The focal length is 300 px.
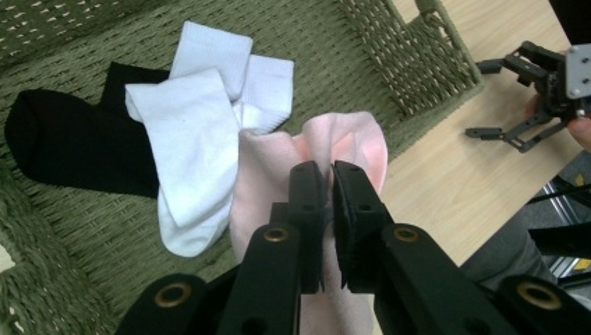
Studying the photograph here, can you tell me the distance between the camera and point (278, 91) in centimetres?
32.3

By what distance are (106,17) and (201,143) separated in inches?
5.93

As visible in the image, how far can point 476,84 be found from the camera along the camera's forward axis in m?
0.27

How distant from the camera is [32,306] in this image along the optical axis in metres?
0.19

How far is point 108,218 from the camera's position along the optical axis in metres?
0.28

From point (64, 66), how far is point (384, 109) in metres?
0.33

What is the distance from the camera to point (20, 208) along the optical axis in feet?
0.78

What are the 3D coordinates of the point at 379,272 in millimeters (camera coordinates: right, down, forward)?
(21, 27, 76)

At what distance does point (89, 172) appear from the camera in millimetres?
268

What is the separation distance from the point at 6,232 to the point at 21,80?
0.14m

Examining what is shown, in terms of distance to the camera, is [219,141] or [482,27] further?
[482,27]

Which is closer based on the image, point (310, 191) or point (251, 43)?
point (310, 191)

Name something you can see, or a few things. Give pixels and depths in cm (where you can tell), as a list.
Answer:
- black sock (70, 143): 26.2 cm
- pink sock (342, 143)

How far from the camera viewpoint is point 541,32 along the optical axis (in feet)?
1.49

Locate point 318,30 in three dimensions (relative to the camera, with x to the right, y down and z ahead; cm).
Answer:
(2.6, -15.9, 34.8)

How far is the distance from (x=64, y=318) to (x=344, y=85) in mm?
328

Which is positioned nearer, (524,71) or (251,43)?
(251,43)

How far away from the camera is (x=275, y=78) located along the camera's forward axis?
1.055 ft
